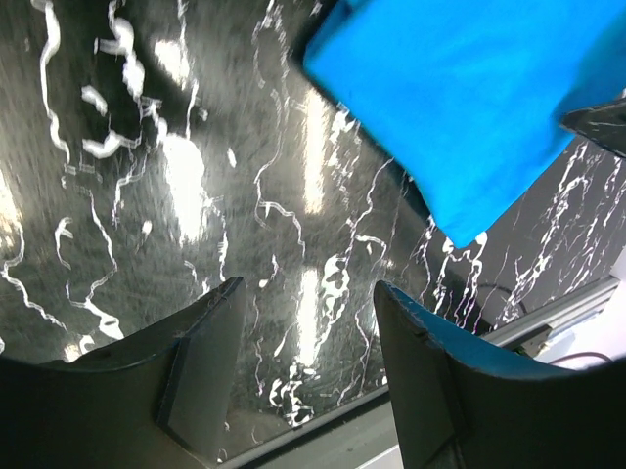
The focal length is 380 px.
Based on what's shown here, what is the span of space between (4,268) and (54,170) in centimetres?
5.5

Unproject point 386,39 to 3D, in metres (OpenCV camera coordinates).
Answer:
(0.038, -0.104, 0.198)

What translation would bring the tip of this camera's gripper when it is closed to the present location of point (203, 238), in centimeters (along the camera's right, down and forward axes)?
(-6.4, -1.9, 7.7)

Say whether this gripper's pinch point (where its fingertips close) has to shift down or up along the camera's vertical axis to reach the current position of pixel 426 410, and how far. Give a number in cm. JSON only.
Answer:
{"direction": "down", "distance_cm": 2.0}

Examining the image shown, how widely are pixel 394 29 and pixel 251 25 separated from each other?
2.90 inches

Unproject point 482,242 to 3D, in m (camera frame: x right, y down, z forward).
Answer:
(0.171, 0.005, 0.387)

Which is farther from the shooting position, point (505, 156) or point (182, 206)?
point (505, 156)

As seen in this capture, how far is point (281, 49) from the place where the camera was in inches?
7.64

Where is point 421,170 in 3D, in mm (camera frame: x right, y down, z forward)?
(73, -46, 261)

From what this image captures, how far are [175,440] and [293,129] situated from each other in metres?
0.178

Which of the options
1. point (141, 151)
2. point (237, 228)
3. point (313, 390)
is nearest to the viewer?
point (141, 151)

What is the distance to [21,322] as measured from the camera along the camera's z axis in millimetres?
198

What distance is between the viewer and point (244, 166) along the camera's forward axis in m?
0.216

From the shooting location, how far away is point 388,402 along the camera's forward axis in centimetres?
46.2

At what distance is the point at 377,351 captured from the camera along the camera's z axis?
0.390 meters

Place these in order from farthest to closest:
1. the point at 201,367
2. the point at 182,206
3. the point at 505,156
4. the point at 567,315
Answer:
the point at 567,315 > the point at 505,156 > the point at 182,206 > the point at 201,367

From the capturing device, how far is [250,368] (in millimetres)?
306

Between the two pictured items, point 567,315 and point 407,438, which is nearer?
point 407,438

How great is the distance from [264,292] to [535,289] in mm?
419

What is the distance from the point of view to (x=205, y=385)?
0.096 meters

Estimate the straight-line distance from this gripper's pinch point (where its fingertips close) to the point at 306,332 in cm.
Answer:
18.0

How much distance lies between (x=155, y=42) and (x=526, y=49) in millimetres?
229

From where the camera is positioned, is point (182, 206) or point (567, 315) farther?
point (567, 315)

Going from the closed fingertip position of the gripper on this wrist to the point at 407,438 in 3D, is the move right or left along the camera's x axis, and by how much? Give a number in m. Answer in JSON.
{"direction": "right", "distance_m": 0.027}

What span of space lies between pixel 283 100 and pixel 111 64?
0.084 meters

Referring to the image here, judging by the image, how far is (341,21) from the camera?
0.188 meters

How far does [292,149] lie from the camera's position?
227 millimetres
